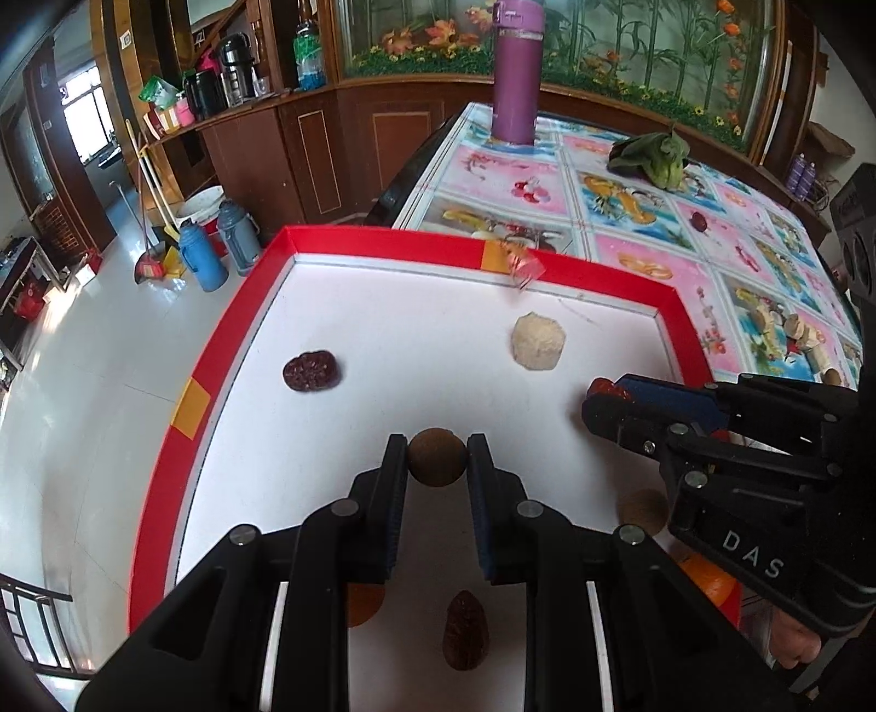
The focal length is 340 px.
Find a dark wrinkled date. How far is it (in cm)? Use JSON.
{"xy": [315, 369], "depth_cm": 14.4}
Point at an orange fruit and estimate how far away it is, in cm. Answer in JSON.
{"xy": [363, 597], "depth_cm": 9.1}
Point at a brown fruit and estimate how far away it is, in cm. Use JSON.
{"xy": [436, 453], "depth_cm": 10.8}
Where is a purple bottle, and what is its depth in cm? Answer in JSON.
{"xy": [515, 78], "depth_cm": 30.5}
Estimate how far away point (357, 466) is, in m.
0.135
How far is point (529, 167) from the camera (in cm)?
33.2
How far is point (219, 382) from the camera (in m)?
0.142
